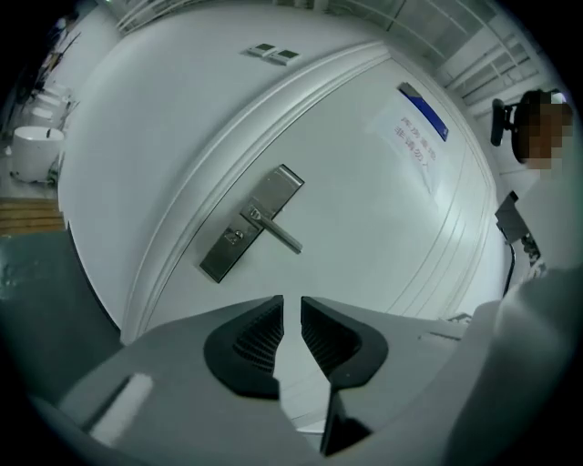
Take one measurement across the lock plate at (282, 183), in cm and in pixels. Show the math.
Physical size ≈ 5.8 cm
Edge pixels: (238, 213), (260, 232)
Apparent size = √((260 − 238)² + (232 − 213)²) = 29 px
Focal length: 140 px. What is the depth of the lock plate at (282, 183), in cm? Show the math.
Depth = focal length × physical size / apparent size = 140 × 5.8 / 29 = 28.0 cm
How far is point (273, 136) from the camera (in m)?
0.257
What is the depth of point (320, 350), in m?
0.079
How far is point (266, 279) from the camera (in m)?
0.273
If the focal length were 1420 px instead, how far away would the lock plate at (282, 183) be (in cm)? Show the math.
Depth = focal length × physical size / apparent size = 1420 × 5.8 / 29 = 284.0 cm
